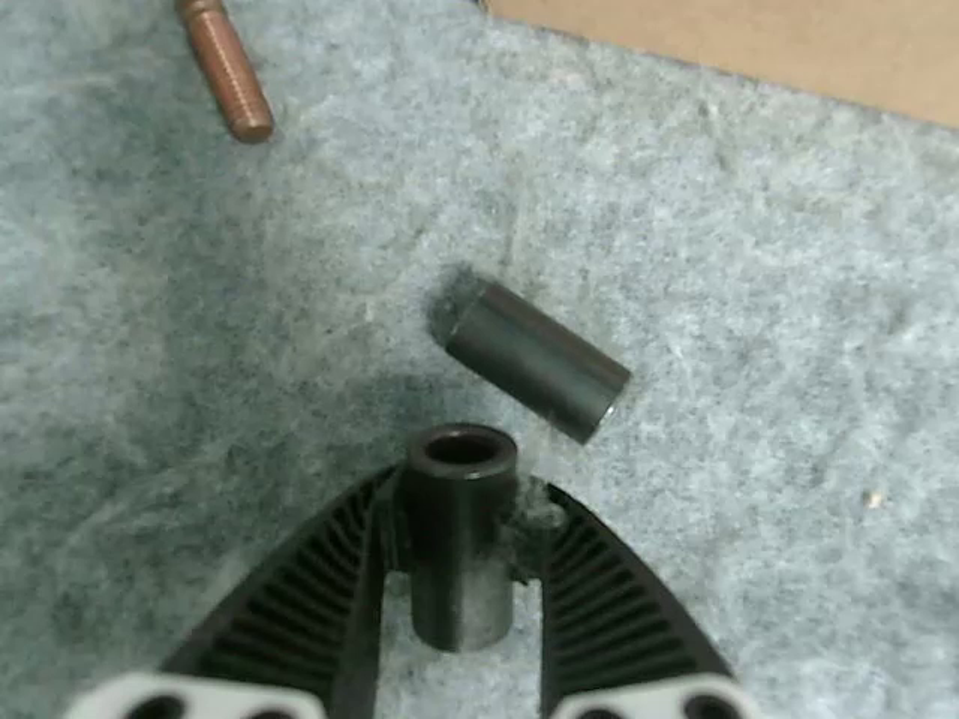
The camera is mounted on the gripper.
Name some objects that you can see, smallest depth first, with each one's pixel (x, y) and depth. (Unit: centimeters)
1. brown cardboard box: [902, 56], 14.3 cm
2. copper threaded bolt: [221, 54], 14.6 cm

